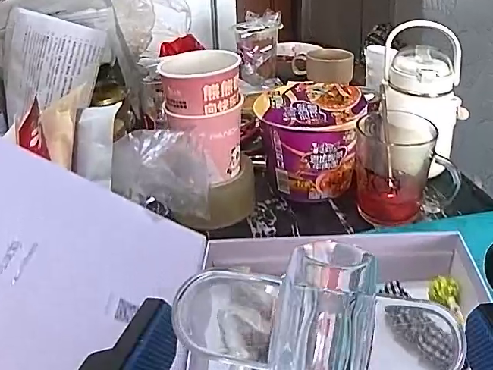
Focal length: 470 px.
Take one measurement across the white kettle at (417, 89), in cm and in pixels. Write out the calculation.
True span ≈ 8.9 cm
Edges: (385, 93), (456, 86)
Apparent span = √((456 - 385)² + (93 - 86)²) = 71 px
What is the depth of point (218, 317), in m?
0.114
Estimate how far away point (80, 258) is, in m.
0.284
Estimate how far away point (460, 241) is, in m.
0.392
